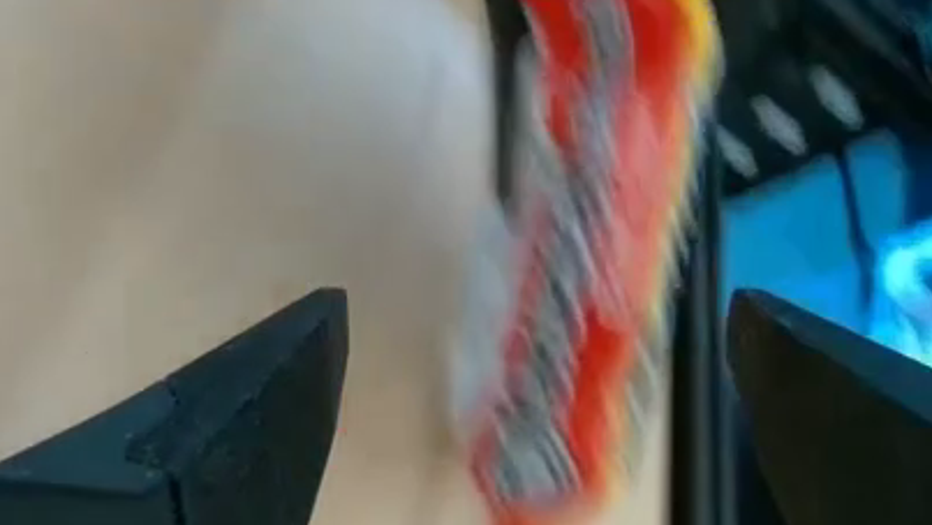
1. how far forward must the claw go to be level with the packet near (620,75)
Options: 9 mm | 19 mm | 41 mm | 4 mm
41 mm
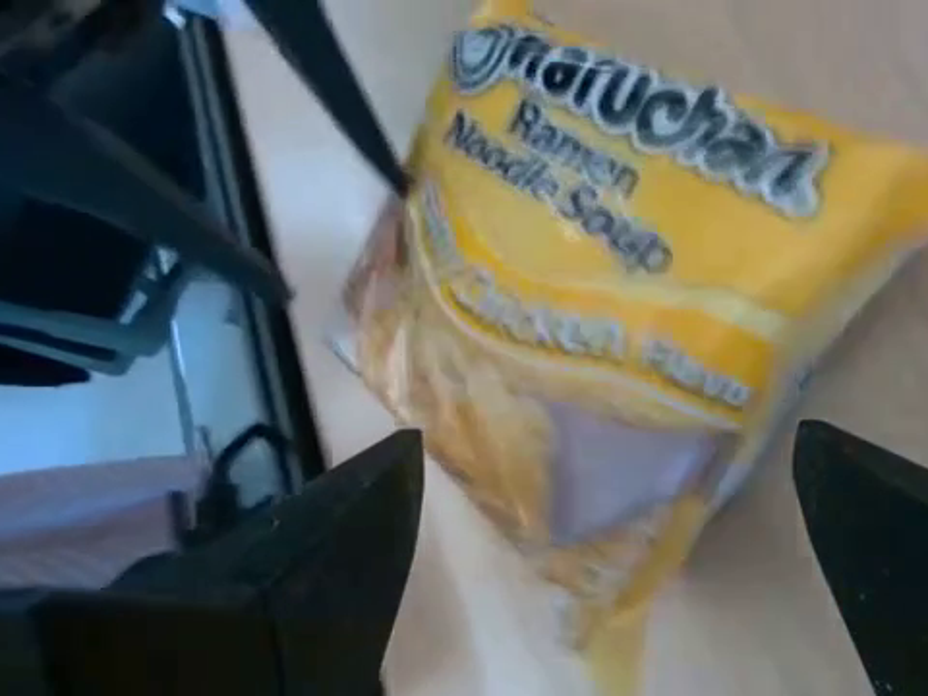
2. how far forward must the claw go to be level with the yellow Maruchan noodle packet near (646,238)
12 mm
